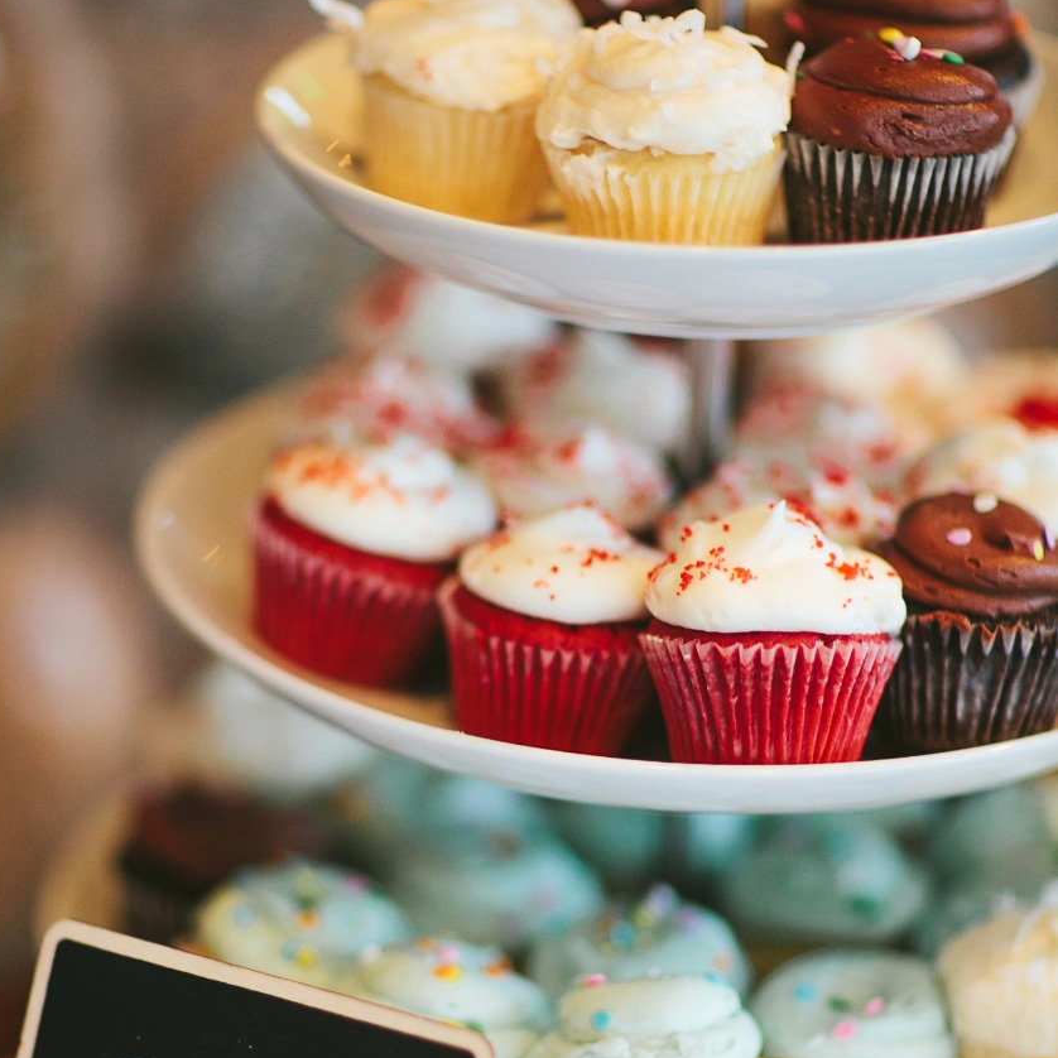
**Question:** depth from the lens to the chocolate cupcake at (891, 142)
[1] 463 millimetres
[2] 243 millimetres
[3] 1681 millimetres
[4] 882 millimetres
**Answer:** [1]

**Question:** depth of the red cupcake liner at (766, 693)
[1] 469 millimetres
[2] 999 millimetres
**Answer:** [1]

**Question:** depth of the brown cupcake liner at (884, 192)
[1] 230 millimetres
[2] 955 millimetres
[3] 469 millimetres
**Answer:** [3]

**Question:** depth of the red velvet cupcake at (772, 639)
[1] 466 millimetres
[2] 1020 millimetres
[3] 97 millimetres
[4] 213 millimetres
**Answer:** [1]

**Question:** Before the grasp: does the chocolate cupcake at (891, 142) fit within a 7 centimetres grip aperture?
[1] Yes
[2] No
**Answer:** [1]

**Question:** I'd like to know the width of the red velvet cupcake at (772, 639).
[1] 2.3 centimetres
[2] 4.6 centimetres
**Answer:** [2]

